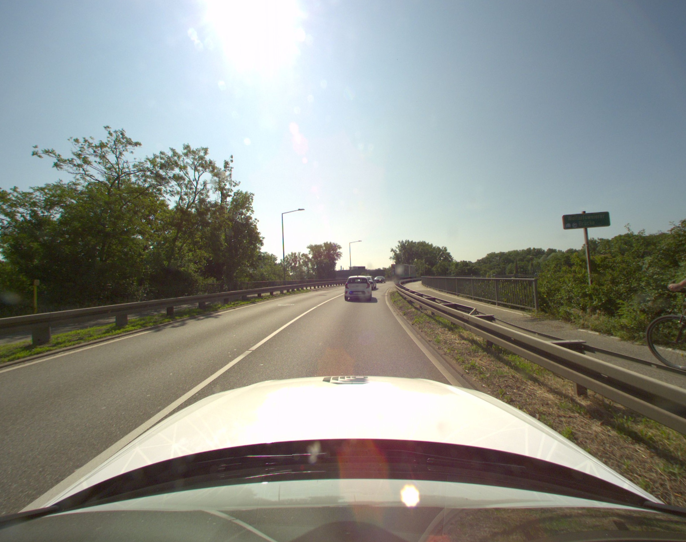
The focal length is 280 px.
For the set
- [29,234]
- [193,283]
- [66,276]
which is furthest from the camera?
[193,283]

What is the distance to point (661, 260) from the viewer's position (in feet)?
17.9

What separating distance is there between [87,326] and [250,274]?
2172 cm

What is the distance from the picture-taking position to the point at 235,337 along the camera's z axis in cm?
662

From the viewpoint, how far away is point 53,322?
19.6 feet

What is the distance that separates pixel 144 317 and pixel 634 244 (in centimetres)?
1367

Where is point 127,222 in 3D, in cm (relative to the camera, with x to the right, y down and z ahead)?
(-1080, -240, 1379)

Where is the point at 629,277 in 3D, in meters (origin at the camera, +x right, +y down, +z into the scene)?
(5.95, 0.14, 5.79)

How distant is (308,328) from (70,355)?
16.4 feet

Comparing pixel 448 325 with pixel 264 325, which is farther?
pixel 264 325

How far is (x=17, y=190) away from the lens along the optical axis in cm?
1140

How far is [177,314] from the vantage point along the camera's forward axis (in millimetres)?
10034

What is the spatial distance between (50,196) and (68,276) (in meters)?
3.82

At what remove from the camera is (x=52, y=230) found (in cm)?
965

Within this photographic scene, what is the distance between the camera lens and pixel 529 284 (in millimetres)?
8209

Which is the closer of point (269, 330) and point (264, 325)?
point (269, 330)

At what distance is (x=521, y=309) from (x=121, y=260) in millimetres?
15732

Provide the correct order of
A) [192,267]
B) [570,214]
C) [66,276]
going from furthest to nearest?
[192,267] > [66,276] > [570,214]

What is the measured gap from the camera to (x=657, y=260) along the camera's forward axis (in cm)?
547

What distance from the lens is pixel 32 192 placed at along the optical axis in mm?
11584

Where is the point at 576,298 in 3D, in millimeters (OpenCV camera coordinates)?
(5408, 620, 6455)

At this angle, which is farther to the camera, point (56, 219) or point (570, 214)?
point (56, 219)

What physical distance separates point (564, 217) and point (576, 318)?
234 cm
